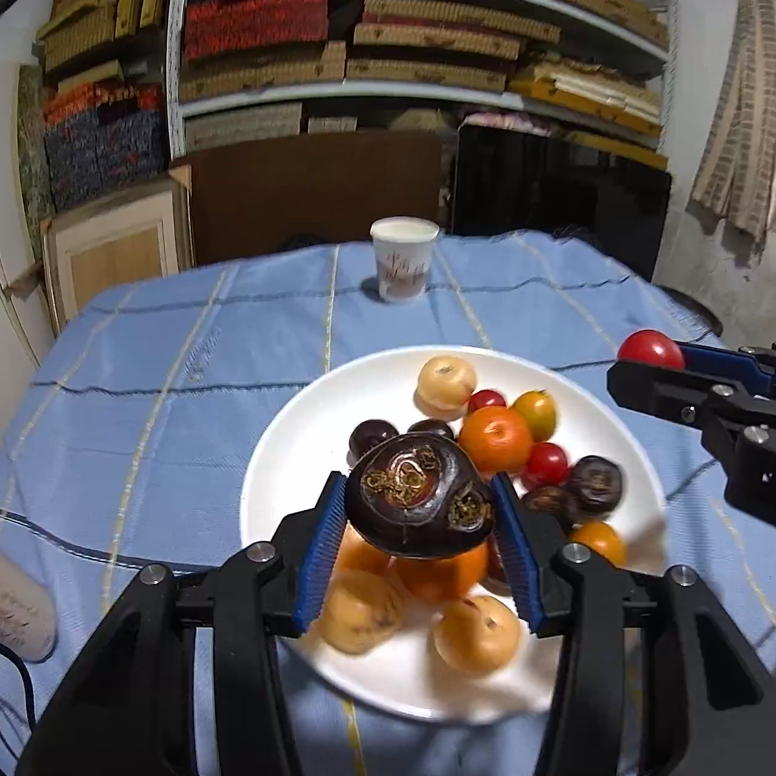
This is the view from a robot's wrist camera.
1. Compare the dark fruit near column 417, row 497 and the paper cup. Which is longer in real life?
the paper cup
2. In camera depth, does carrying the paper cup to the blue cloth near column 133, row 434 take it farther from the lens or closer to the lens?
closer
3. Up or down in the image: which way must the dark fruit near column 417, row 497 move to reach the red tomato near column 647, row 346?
up
